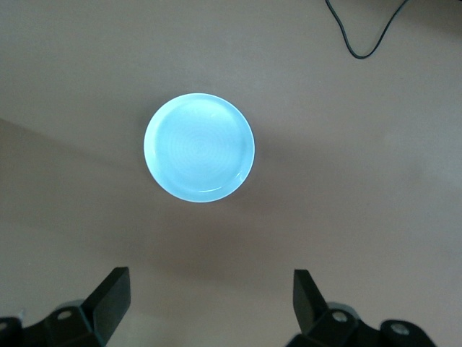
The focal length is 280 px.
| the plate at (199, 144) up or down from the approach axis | Up |
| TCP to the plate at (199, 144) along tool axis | 32.6 centimeters |
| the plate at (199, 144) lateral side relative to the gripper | Left |
